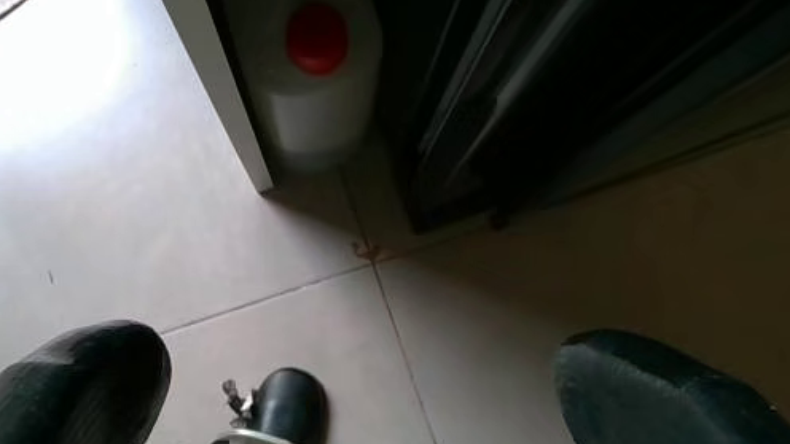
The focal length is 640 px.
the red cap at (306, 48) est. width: 4.2 cm
